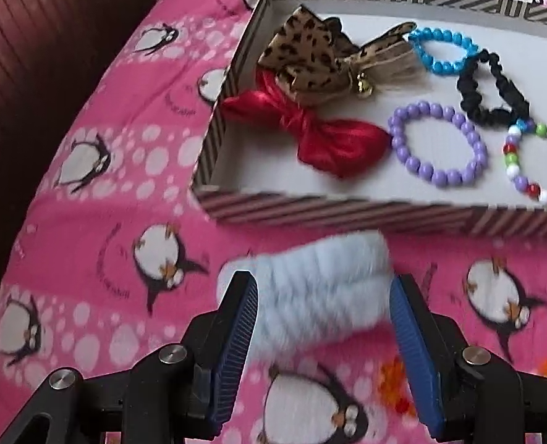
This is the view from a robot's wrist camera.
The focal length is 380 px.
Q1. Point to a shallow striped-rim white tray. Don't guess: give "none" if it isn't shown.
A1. [438, 217]

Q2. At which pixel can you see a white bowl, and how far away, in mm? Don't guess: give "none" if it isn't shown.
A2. none

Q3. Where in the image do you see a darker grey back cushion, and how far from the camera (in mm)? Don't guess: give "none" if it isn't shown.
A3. none

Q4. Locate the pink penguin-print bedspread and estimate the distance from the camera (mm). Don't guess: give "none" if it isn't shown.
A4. [92, 260], 225 millimeters

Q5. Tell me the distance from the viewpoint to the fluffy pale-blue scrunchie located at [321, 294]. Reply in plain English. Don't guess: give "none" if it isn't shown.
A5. The estimated depth of the fluffy pale-blue scrunchie located at [321, 294] from the camera is 160 millimeters.

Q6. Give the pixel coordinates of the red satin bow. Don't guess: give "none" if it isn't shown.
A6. [333, 142]

